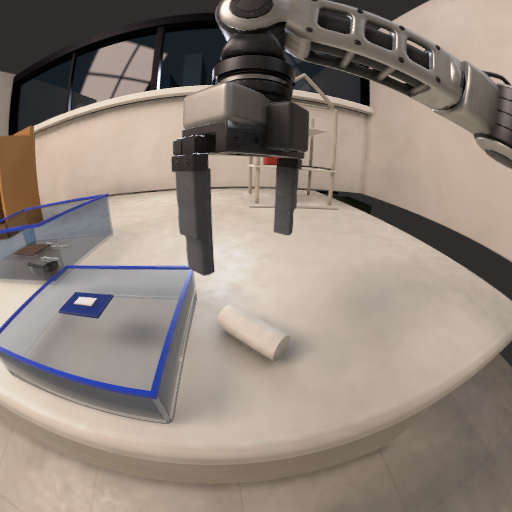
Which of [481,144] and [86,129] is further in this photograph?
[86,129]

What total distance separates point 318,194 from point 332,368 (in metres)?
1.493

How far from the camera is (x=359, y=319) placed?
0.311 meters

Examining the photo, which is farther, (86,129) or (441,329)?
(86,129)

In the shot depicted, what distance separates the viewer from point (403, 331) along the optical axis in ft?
0.908

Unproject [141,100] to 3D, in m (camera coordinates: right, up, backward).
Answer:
(-0.912, 1.239, -1.299)

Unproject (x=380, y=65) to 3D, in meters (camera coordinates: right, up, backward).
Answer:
(0.109, 0.166, -0.121)

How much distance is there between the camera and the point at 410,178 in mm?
1247

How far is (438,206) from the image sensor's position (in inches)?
40.49

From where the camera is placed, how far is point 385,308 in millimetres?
333

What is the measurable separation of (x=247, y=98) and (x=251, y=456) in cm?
28.3

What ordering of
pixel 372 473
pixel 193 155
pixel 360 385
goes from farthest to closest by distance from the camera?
pixel 372 473 → pixel 360 385 → pixel 193 155

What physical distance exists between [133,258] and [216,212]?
0.484 meters

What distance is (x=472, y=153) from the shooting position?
69.4 cm

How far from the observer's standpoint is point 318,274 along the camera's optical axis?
44.3cm

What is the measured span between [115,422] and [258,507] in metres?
0.800

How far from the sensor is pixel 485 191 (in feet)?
2.182

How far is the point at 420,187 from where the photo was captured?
45.82 inches

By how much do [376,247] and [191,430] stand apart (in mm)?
640

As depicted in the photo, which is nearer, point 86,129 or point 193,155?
point 193,155

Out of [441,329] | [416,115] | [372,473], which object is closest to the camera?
[441,329]

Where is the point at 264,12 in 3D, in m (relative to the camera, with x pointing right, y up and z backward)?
(0.006, 0.183, -0.094)

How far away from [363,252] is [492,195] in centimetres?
94.0
